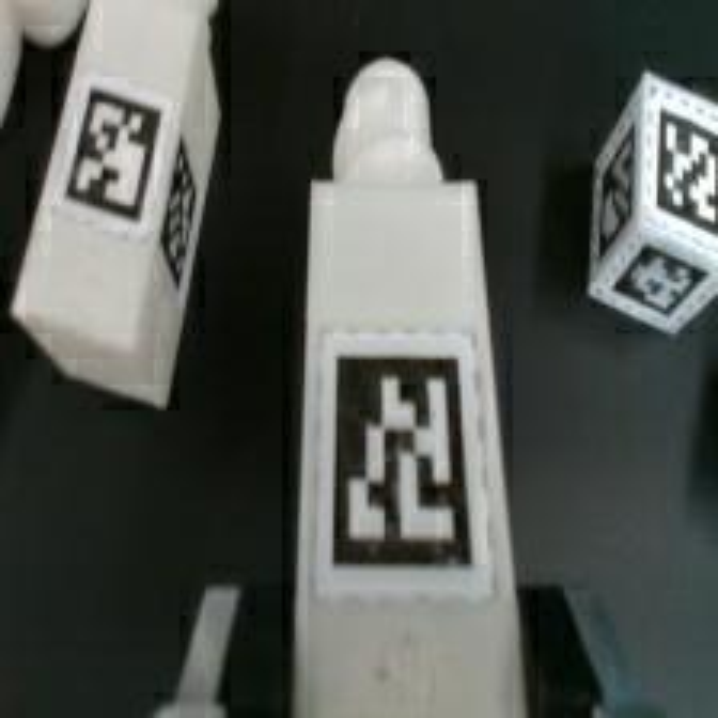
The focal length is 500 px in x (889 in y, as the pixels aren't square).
Checking: how far is the surface at (636, 383) from my camera right now?
=> 6.6 inches
Estimate the camera's range to the surface at (293, 123).
=> 6.9 inches
So how far away from us is the surface at (642, 415) in this picture?
=> 6.5 inches
Is it the case that the surface at (520, 434) is closer to the camera than the surface at (68, 328)? True or false?
=> false
what is distance of the surface at (274, 219) to the camera
=> 6.6 inches
camera to the surface at (30, 312) distance pls
=> 4.9 inches
